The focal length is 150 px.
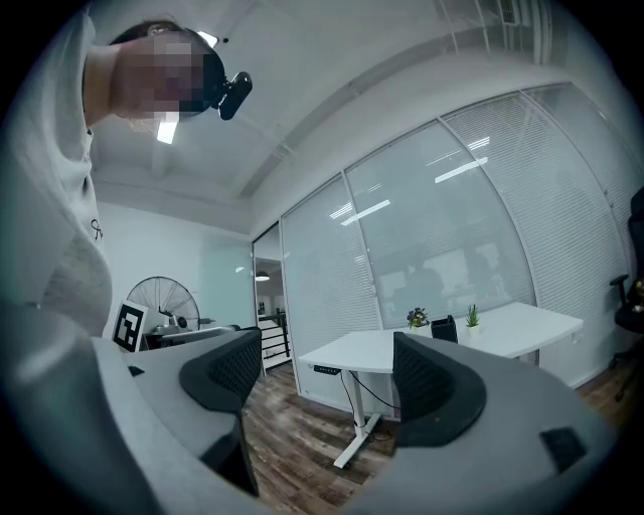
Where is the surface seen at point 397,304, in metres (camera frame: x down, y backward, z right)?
(0.326, -1.005, 0.544)

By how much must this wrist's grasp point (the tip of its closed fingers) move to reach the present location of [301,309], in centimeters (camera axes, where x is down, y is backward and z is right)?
(49.2, -148.4, -21.9)

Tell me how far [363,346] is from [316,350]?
0.904 ft

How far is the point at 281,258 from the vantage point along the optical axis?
194.6 cm

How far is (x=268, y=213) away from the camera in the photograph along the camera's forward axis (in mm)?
2342

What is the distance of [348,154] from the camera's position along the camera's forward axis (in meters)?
1.45

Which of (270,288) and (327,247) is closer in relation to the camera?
(327,247)

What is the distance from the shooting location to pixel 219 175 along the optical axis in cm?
228.2

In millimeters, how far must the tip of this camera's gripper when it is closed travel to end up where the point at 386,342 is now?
818

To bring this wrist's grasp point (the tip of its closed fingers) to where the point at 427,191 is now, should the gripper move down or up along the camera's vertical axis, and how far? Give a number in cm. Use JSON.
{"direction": "up", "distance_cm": 55.6}

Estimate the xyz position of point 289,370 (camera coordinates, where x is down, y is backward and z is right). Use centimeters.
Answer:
(187.3, -218.5, -55.3)

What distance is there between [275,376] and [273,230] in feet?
7.57

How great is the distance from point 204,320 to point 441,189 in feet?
9.57

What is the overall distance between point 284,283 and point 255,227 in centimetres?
136.3

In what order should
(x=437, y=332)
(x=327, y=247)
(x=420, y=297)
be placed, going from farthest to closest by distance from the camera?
(x=327, y=247)
(x=420, y=297)
(x=437, y=332)

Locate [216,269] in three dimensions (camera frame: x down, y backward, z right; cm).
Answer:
(15.3, -204.6, -160.7)

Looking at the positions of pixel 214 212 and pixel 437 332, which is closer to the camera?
pixel 437 332

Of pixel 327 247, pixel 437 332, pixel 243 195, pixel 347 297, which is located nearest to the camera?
pixel 437 332

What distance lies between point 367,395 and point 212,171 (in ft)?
12.28

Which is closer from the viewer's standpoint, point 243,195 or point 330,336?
point 330,336

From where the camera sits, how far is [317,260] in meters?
1.54

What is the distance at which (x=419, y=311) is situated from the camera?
67.6 centimetres

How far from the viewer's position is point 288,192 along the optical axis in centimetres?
205.3

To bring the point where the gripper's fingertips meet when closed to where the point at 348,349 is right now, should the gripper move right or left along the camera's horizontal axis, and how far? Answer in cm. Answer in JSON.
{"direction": "right", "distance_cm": 15.0}

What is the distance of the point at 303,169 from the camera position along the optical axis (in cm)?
192.5

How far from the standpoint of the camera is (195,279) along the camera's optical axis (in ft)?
5.80

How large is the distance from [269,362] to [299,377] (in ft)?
4.07
